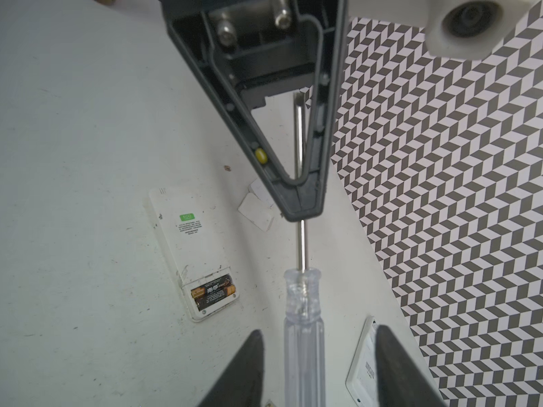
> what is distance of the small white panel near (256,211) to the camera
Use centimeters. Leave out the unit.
37
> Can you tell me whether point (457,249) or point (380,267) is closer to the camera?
point (457,249)
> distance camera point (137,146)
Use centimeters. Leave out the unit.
30
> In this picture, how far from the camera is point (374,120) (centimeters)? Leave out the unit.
57
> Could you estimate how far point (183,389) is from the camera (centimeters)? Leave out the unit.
21
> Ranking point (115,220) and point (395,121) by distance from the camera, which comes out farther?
point (395,121)
